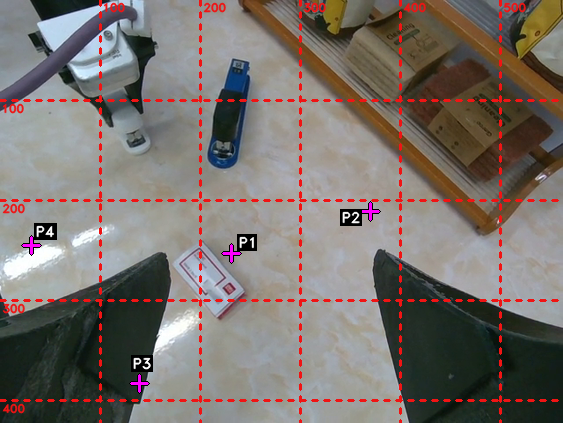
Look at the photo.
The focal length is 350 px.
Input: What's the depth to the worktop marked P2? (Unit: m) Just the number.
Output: 0.428
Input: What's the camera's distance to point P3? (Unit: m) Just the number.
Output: 0.114
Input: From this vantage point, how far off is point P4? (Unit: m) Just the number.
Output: 0.344
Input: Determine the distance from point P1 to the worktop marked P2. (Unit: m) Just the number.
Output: 0.179
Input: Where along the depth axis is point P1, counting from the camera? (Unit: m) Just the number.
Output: 0.376
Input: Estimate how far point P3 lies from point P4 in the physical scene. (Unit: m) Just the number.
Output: 0.309
